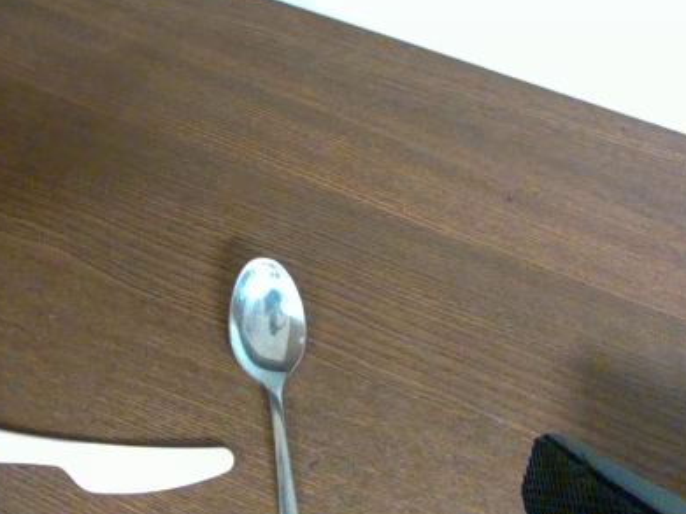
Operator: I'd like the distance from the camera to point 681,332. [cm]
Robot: 35.7 centimeters.
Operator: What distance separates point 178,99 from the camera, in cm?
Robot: 37.2 centimeters.
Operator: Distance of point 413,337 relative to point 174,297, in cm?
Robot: 13.5 centimeters.
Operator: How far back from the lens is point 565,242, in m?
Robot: 0.372 meters.
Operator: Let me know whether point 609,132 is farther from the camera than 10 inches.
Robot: Yep.
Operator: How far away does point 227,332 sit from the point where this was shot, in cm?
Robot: 30.5 centimeters.
